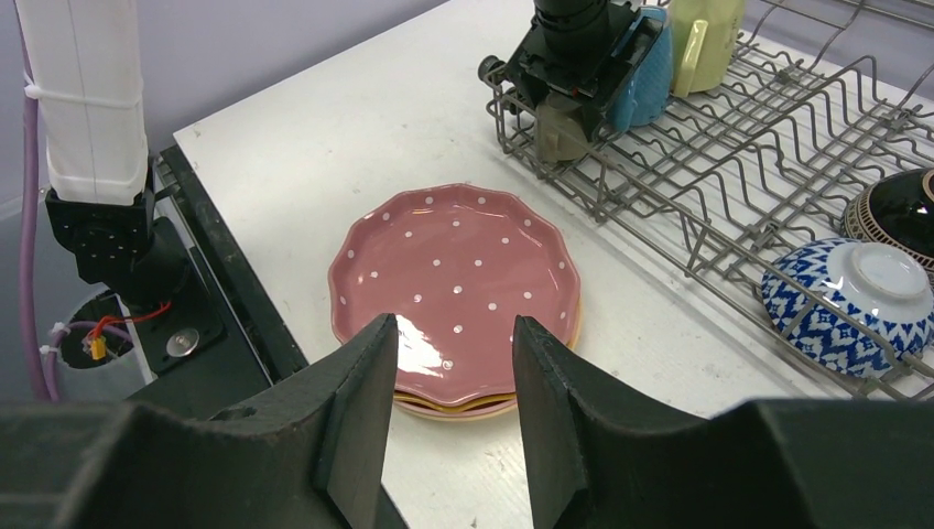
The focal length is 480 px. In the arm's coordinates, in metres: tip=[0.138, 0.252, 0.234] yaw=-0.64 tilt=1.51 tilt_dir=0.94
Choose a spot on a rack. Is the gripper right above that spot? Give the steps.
Rack: pixel (728, 182)
Going straight down, the gripper lands at: (500, 487)
Error right in the picture ≈ 0.247 m
Error up in the picture ≈ 0.283 m
Picture right, in the arm's axes = (cos(yaw), sin(yaw)) = (cos(-0.64), sin(-0.64)) = (0.802, -0.597)
Picture up, in the arm's axes = (-sin(yaw), cos(yaw)) = (0.597, 0.802)
Move = error right × picture right + error up × picture up = 0.247 × (0.802, -0.597) + 0.283 × (0.597, 0.802) = (0.367, 0.080) m
Goal = tip + move = (0.138, 0.252) + (0.367, 0.080) = (0.505, 0.332) m
Length of the move = √(0.367² + 0.080²) = 0.376 m
Lined up (within 0.02 m)? 0.376 ≥ 0.02, so no
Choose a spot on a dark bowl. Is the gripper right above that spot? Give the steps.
Dark bowl: pixel (890, 212)
Going straight down, the gripper lands at: (500, 487)
Error right in the picture ≈ 0.332 m
Error up in the picture ≈ 0.191 m
Picture right, in the arm's axes = (cos(yaw), sin(yaw)) = (cos(-0.64), sin(-0.64)) = (0.802, -0.597)
Picture up, in the arm's axes = (-sin(yaw), cos(yaw)) = (0.597, 0.802)
Move = error right × picture right + error up × picture up = 0.332 × (0.802, -0.597) + 0.191 × (0.597, 0.802) = (0.380, -0.045) m
Goal = tip + move = (0.138, 0.252) + (0.380, -0.045) = (0.518, 0.207) m
Length of the move = √(0.380² + (-0.045)²) = 0.383 m
Lined up (within 0.02 m)? 0.383 ≥ 0.02, so no
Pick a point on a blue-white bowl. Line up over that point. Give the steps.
Blue-white bowl: pixel (864, 276)
Going straight down, the gripper lands at: (500, 487)
Error right in the picture ≈ 0.263 m
Error up in the picture ≈ 0.114 m
Picture right, in the arm's axes = (cos(yaw), sin(yaw)) = (cos(-0.64), sin(-0.64)) = (0.802, -0.597)
Picture up, in the arm's axes = (-sin(yaw), cos(yaw)) = (0.597, 0.802)
Move = error right × picture right + error up × picture up = 0.263 × (0.802, -0.597) + 0.114 × (0.597, 0.802) = (0.279, -0.066) m
Goal = tip + move = (0.138, 0.252) + (0.279, -0.066) = (0.417, 0.186) m
Length of the move = √(0.279² + (-0.066)²) = 0.287 m
Lined up before the move (within 0.02 m)? 0.287 ≥ 0.02, so no
